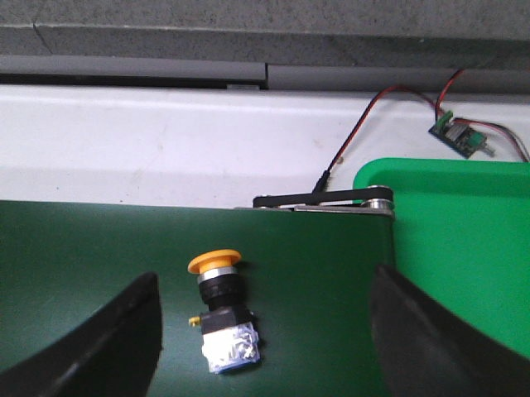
How far away along the pointing direction is the green tray seen at 464,248 from the gripper fingertips? Estimated 23.5 centimetres.
How far away along the pointing direction is the small circuit board seen at 453,134 from the gripper fingertips? Estimated 32.2 centimetres.
How far away along the pointing direction is the button seen at 220,309 from the gripper fingertips? Estimated 13.0 centimetres.
